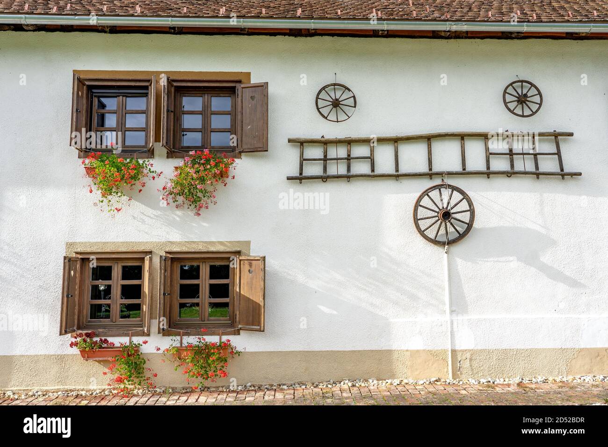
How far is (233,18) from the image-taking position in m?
6.50

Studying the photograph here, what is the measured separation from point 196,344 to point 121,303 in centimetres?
127

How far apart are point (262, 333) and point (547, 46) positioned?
6157 millimetres

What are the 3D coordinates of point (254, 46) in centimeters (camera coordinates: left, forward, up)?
(76, 708, 269)

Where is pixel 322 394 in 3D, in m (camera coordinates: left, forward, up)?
(-0.24, 6.17, -2.27)

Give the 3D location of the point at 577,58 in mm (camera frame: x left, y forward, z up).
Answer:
(-4226, 7184, 2552)

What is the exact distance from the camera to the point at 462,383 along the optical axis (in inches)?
260

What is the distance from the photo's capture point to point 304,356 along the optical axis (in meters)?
6.68

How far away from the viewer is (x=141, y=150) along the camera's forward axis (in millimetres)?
6914

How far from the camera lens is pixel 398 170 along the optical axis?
696 cm

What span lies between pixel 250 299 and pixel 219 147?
2356mm

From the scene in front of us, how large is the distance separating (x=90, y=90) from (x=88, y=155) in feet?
3.36

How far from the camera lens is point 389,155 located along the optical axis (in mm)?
7012

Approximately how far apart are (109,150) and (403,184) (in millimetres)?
4436

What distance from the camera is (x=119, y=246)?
6.73m

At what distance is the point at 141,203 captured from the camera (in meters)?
6.81

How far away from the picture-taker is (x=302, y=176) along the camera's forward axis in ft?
22.6

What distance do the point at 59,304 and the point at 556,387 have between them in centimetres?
704
